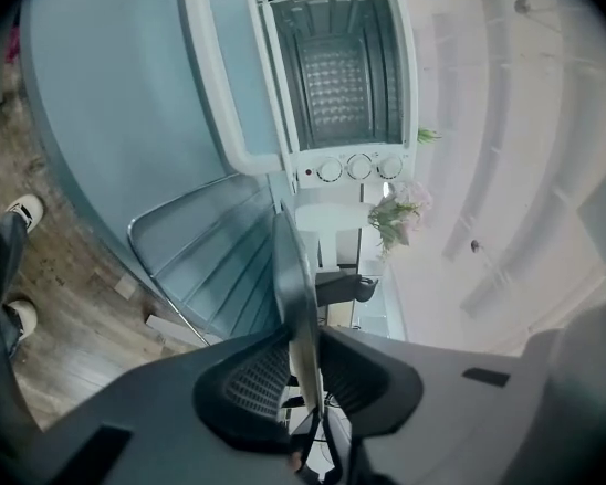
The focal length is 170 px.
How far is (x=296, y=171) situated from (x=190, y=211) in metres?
0.28

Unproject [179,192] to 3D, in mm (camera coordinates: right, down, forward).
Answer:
(-87, -35, 99)

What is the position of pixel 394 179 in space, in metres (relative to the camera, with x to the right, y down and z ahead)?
(0.194, -0.134, 0.318)

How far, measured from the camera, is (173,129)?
8.7cm

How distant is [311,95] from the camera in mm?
282

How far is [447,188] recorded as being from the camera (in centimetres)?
284.7

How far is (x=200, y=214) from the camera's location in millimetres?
120

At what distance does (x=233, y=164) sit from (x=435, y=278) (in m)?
4.20

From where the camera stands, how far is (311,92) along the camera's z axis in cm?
27.8

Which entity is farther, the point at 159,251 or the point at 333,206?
the point at 333,206

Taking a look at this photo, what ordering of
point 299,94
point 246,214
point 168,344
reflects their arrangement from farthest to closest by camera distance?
point 168,344 > point 299,94 > point 246,214

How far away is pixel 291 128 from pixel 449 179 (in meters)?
4.09

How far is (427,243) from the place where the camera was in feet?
11.91

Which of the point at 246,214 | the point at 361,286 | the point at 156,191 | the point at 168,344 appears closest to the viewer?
the point at 156,191

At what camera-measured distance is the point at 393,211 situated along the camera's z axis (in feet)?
1.01

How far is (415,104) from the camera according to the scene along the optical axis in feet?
0.72

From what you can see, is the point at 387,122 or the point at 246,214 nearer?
the point at 246,214

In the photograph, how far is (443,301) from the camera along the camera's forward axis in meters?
2.67

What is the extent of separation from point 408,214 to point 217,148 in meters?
0.33

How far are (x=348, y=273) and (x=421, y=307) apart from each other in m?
2.70

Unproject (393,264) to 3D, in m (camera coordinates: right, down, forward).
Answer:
(2.102, 0.516, 3.608)

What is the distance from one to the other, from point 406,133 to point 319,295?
112.2cm
